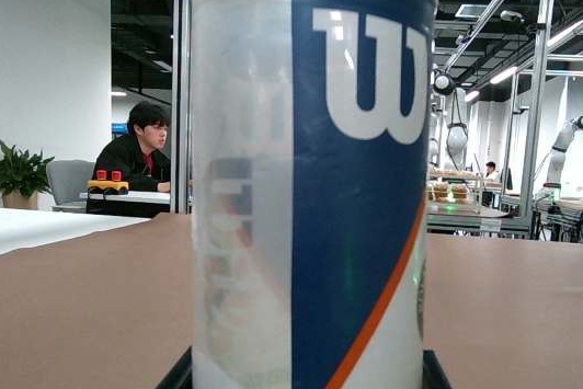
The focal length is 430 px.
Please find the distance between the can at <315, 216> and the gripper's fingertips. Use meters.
0.092 m
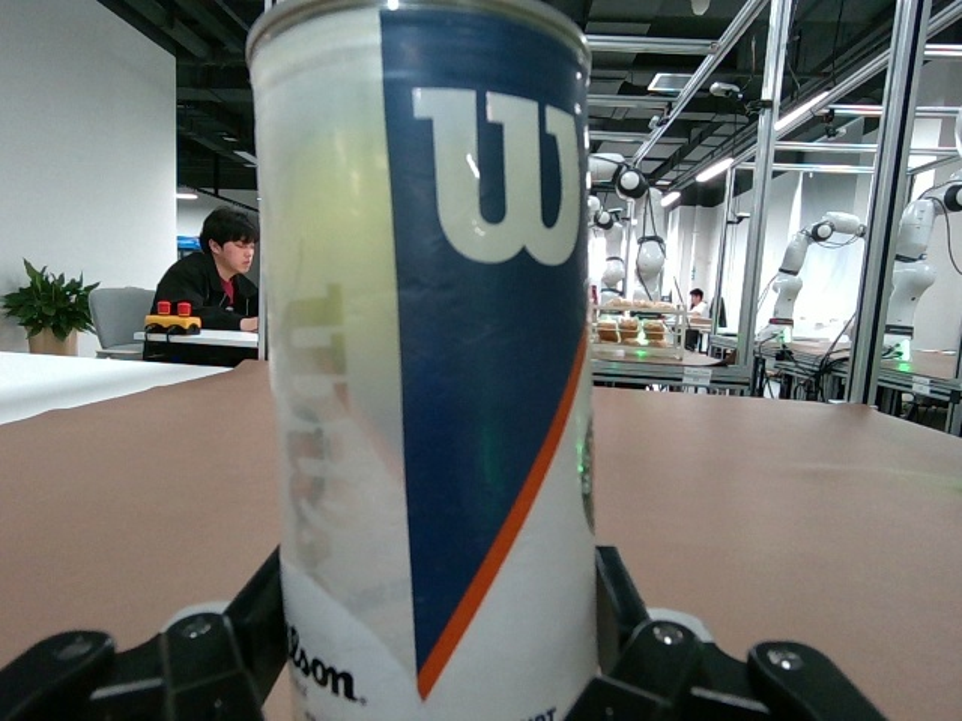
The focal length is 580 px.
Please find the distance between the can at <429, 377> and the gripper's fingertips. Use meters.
0.084 m
